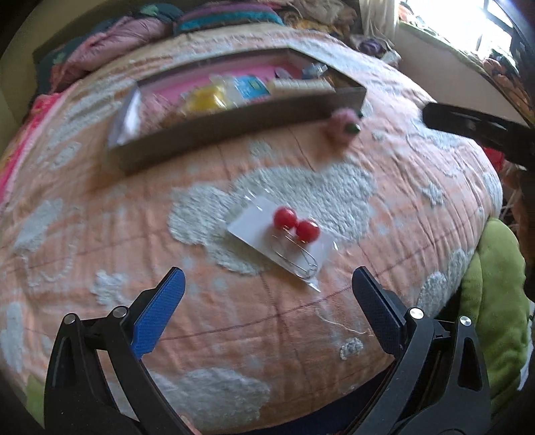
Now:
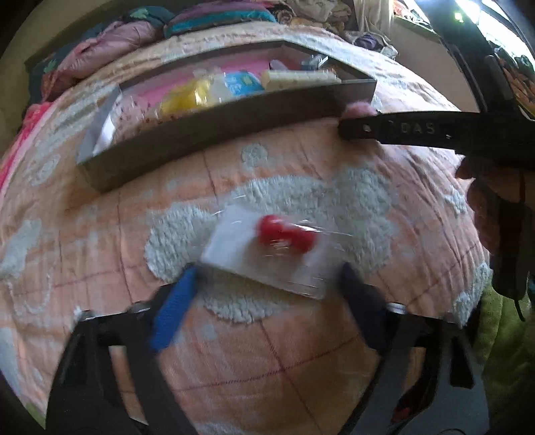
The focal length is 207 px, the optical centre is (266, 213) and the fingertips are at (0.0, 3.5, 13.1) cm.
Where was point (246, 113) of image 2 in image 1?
[255, 115]
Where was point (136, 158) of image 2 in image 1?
[163, 147]
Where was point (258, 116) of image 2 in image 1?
[264, 118]
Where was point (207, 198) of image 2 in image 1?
[222, 181]
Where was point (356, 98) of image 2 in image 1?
[347, 105]
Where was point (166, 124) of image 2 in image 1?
[190, 121]
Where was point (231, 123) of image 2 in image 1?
[243, 123]
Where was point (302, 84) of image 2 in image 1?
[301, 92]
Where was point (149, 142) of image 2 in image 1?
[174, 135]
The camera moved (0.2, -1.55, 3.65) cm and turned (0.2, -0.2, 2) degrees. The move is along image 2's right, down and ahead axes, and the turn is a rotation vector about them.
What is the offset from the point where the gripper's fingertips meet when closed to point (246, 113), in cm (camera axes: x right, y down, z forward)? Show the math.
In image 1: (255, 115)
Lens distortion: small
Without the rotation = (255, 115) rotated by (-0.2, 0.2, -2) degrees = (252, 116)
Parallax in x = 252 - 246 = 6 px, too small to triangulate
Depth ≈ 14.7 cm
Right of the camera ≈ -1.6 cm
Down from the camera ≈ -7.7 cm
Offset = (right, down, depth) - fingertips = (-1.6, -7.7, 14.7) - (0.0, 3.5, 13.1) = (-1.6, -11.2, 1.6) cm
Between the fingers? no
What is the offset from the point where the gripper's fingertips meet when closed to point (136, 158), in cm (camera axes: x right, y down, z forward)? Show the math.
In image 1: (163, 147)
Lens distortion: too large to triangulate
Depth ≈ 13.3 cm
Right of the camera ≈ -10.1 cm
Down from the camera ≈ -4.2 cm
Offset = (right, down, depth) - fingertips = (-10.1, -4.2, 13.3) - (0.0, 3.5, 13.1) = (-10.1, -7.7, 0.2) cm
Between the fingers? no
